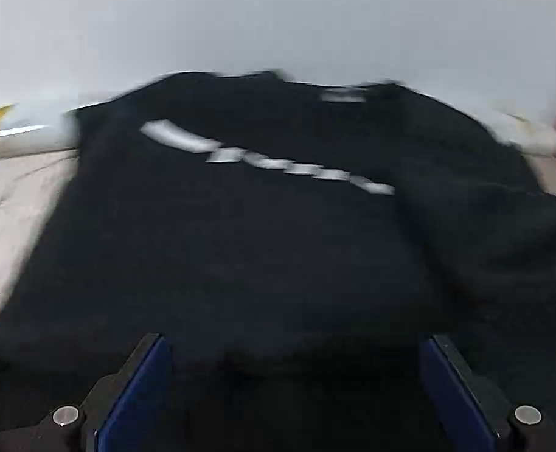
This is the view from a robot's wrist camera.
Is the distance from the camera to pixel [396, 100] smaller than the distance from the camera to pixel [216, 392]?
a) No
b) Yes

a

Let me know the depth of pixel [154, 172].
a) 19 cm
b) 13 cm
c) 27 cm
d) 40 cm

c

Is it the case that pixel [437, 162] is closer to the camera than pixel [370, 432]?
a) Yes
b) No

b

Let me check the distance from pixel [216, 392] to pixel [154, 172].
a) 8 cm
b) 4 cm
c) 17 cm
d) 2 cm

c

At what distance from the camera does pixel [415, 393] appear?
a) 18 cm
b) 36 cm

a

